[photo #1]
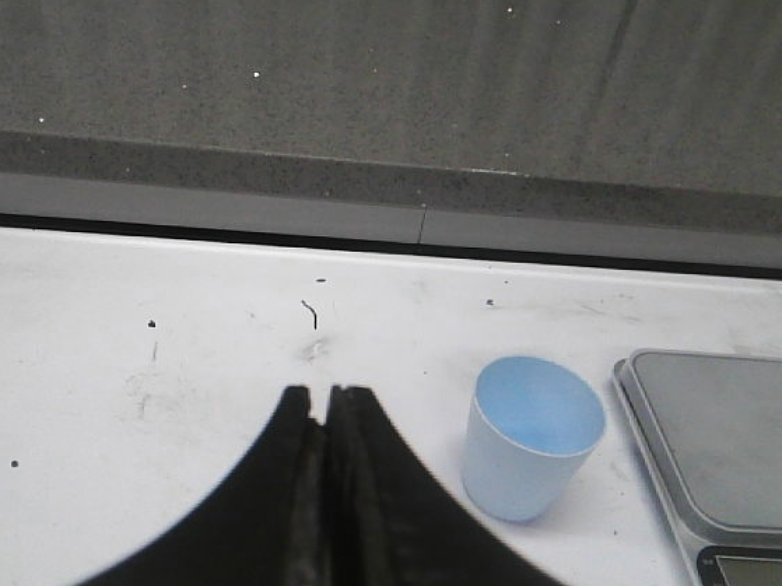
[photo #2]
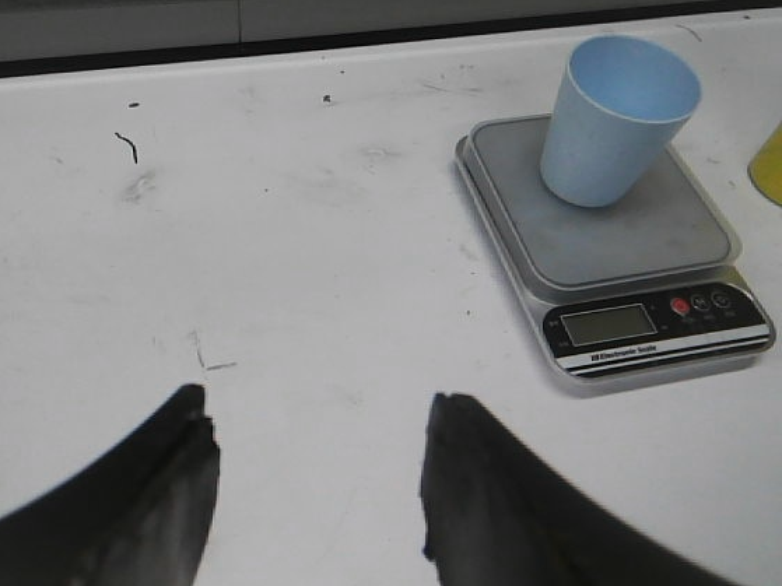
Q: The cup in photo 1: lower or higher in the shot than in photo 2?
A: Lower
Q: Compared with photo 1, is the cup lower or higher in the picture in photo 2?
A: Higher
